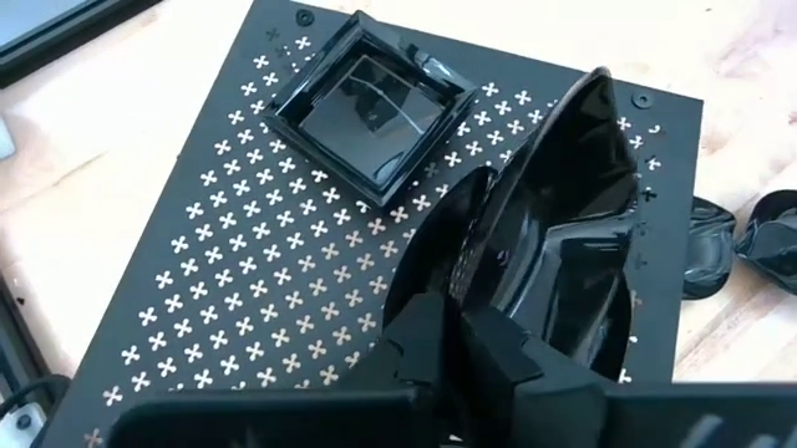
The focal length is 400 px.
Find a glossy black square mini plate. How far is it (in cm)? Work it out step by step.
Position in the image: (375, 105)
Edges: (310, 63), (431, 150)
Span in pixels = sqrt((431 - 310)^2 + (150 - 63)^2) = 149 px
Real span ≈ 6.2 cm
Depth = focal length * real span / span in pixels = 400 * 6.2 / 149 = 16.6 cm
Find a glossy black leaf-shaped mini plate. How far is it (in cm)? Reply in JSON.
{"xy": [767, 243], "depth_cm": 31.5}
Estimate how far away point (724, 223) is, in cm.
31.9
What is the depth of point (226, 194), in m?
0.182
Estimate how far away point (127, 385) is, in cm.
16.1
